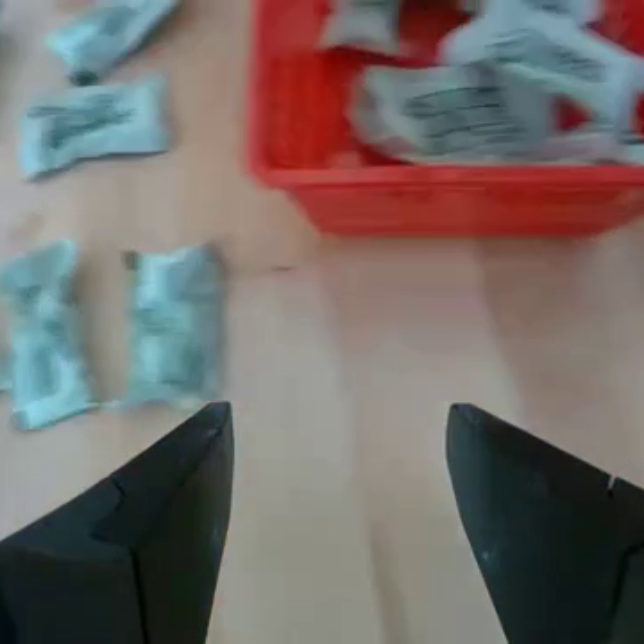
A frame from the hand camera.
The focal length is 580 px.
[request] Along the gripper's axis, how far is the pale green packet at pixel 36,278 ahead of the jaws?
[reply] Approximately 85 mm
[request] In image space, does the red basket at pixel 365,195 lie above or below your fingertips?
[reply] Above
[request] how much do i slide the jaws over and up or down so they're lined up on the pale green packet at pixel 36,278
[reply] 93 mm to the left, then 6 mm up
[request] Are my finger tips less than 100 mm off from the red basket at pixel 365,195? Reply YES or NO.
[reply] YES
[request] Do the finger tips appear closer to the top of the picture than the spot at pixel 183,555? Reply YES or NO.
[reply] YES
